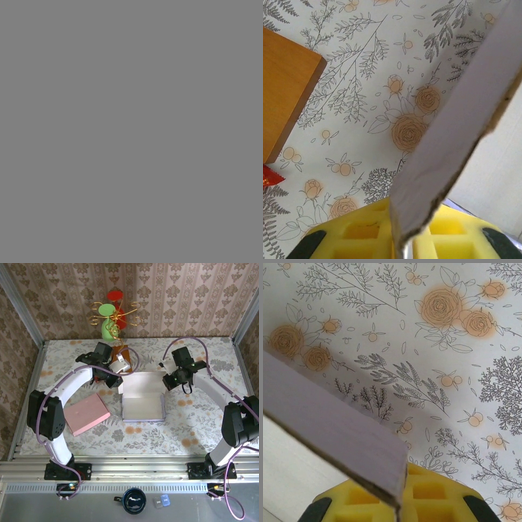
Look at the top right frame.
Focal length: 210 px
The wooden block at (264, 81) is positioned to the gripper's left.
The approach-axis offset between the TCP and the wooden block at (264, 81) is 5.3 in.
